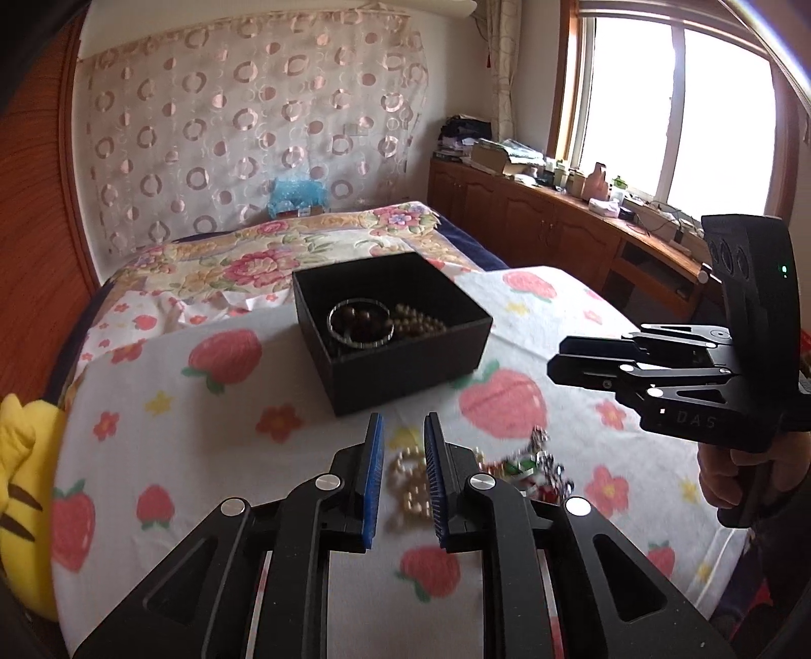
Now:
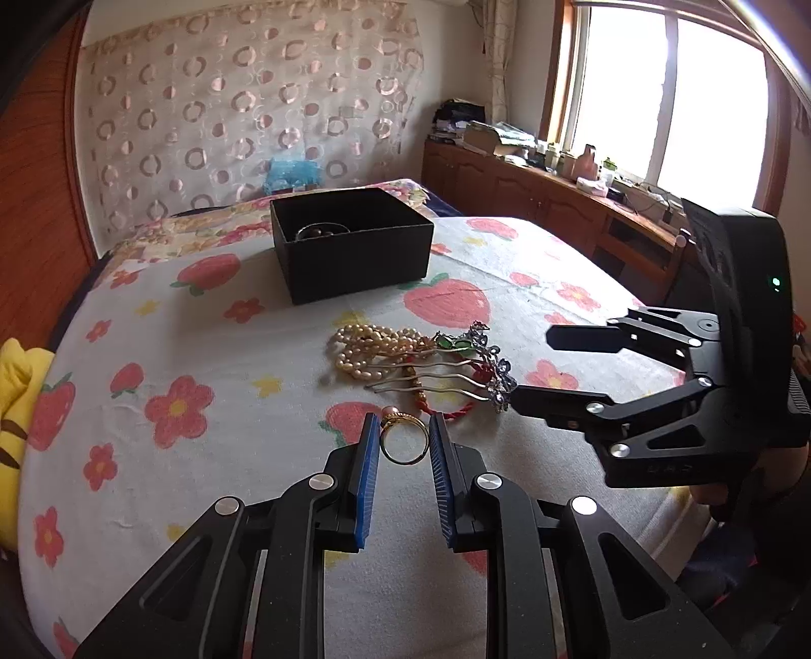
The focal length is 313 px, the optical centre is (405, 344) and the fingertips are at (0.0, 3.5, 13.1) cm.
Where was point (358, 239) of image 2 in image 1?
[412, 351]
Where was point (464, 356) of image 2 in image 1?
[531, 481]
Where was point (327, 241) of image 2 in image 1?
[378, 354]
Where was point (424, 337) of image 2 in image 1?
[491, 463]
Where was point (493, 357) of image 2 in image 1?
[558, 480]
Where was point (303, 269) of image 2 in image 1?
[349, 382]
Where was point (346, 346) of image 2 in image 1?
[410, 480]
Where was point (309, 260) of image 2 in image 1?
[357, 373]
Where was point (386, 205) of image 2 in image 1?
[428, 280]
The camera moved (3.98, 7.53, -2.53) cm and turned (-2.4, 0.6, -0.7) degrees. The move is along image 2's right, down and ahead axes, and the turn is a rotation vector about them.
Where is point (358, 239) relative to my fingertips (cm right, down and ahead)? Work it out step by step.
In image 1: (412, 351)
Lens distortion: small
With the camera's turn undone = (412, 351) rotated by (2.4, -0.6, 0.7) degrees = (409, 338)
Disparity in y = 338 - 239 = 99 px
Pixels from centre = 338 - 344 = -6 px
Depth = (focal length * move down - pixels from centre * move ahead) / disparity = (313 * 7.53 - (-6) * (-2.53)) / 99 = (2356.89 - 15.18) / 99 = 2341.71 / 99 = 23.7 cm
Right of the camera ≈ -3.7 cm
Down from the camera ≈ -8.4 cm
From the fingertips = (right, down, depth) - fingertips = (-3.7, -8.4, 23.7) - (0.0, 3.5, 13.1) = (-3.7, -11.9, 10.6) cm
Between the fingers? no
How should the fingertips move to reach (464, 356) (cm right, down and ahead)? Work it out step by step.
In image 1: (531, 481)
Lens distortion: too large to triangulate
Estimated depth ≈ 21.8 cm
Right of the camera = (x - centre x) * depth / focal length = (464 - 405) * 21.8 / 313 = 4.1 cm
Down from the camera = (y - centre y) * depth / focal length = (356 - 344) * 21.8 / 313 = 0.8 cm
From the fingertips = (right, down, depth) - fingertips = (4.1, 0.8, 21.8) - (0.0, 3.5, 13.1) = (4.1, -2.7, 8.7) cm
Between the fingers? no
